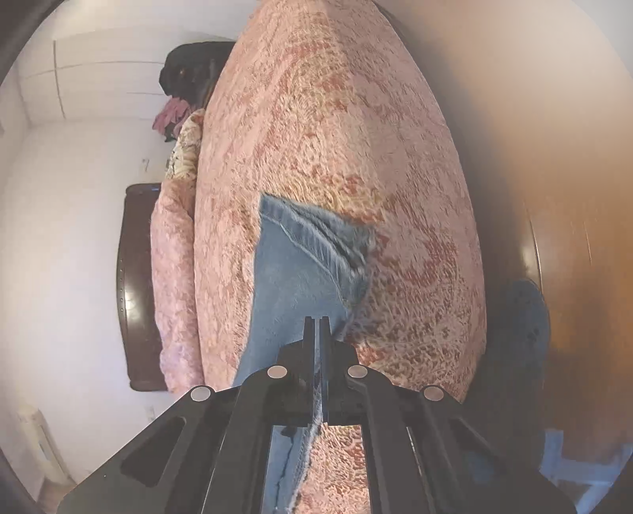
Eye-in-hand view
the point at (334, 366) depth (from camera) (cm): 9
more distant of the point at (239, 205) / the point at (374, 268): point at (239, 205)
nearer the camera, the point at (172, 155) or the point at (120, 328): point at (172, 155)
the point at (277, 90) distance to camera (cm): 27
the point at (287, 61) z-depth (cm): 24
